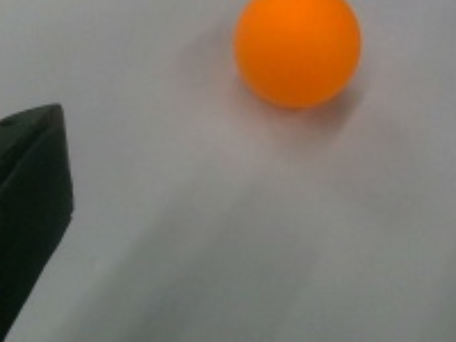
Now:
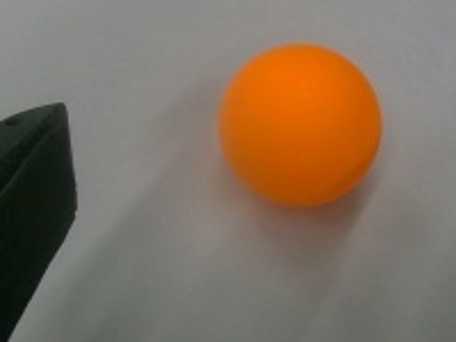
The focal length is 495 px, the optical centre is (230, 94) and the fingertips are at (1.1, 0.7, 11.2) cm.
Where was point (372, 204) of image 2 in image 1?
[358, 115]
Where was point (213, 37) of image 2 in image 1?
out of view
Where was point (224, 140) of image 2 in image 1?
[239, 59]
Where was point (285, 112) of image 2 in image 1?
[285, 29]
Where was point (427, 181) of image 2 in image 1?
[403, 99]
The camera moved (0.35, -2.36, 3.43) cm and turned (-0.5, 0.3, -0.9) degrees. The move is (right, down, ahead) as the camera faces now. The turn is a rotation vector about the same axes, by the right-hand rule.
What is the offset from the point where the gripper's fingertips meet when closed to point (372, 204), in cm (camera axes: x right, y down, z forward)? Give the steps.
Same point in image 1: (358, 115)
Lens distortion: small
Corrected for the turn = (358, 115) rotated by (0.5, -0.3, 0.9) degrees = (355, 113)
Parallax in y = 113 − 204 = -91 px
Pixels from centre = 113 − 94 = 19 px
Depth = (focal length × move down − pixels from centre × move ahead) ÷ parallax = (495 × (-2.36) − 19 × 3.43) ÷ (-91) = (-1168.2 − 65.17) ÷ (-91) = -1233.37 ÷ (-91) = 13.6 cm
Right of the camera = (x − centre x) × depth ÷ focal length = (372 − 230) × 13.6 ÷ 495 = 3.9 cm
Down from the camera = (y − centre y) × depth ÷ focal length = (204 − 94) × 13.6 ÷ 495 = 3.0 cm
Offset = (right, down, depth) − fingertips = (3.9, 3.0, 13.6) − (1.1, 0.7, 11.2) = (2.8, 2.3, 2.4) cm
Between the fingers? no
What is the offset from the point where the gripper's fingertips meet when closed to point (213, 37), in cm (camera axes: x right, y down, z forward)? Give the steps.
Same point in image 1: out of view, so can't triangulate
Depth by eye ≈ 16.8 cm
Right of the camera = (x − centre x) × depth ÷ focal length = (213 − 230) × 16.8 ÷ 495 = -0.6 cm
Down from the camera = (y − centre y) × depth ÷ focal length = (37 − 94) × 16.8 ÷ 495 = -1.9 cm
Offset = (right, down, depth) − fingertips = (-0.6, -1.9, 16.8) − (1.1, 0.7, 11.2) = (-1.7, -2.6, 5.6) cm
Between the fingers? no
